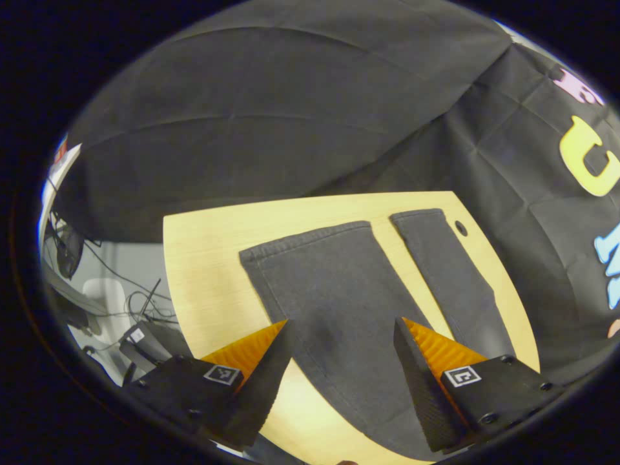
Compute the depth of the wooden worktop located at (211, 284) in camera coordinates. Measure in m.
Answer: 0.243 m or so.
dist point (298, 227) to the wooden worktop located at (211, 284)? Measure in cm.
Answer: Straight line: 17.3 cm.
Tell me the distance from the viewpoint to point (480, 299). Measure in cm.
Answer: The camera is 34.5 cm from point (480, 299).
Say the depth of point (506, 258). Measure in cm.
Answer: 56.3 cm from the camera.
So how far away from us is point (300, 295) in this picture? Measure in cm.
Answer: Depth: 26.4 cm.
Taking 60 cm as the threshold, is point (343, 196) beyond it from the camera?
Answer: No.
